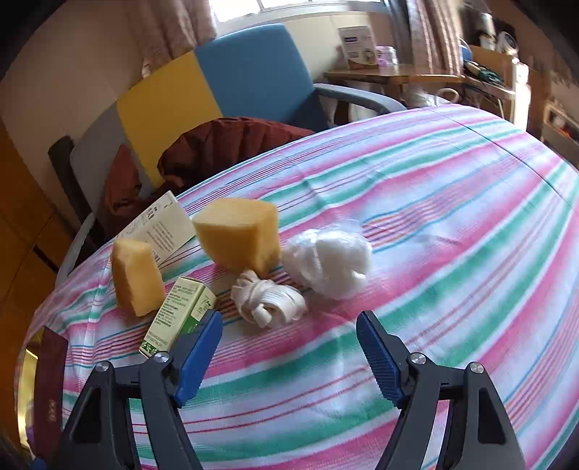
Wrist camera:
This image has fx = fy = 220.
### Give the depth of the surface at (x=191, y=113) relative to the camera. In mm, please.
638 millimetres

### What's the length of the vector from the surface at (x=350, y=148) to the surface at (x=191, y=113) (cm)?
67.9 centimetres

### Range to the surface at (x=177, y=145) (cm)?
41.7 centimetres

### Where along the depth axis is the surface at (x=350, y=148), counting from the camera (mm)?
270 millimetres

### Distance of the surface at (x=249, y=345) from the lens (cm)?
14.2 centimetres

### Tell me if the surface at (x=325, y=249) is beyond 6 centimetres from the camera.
yes

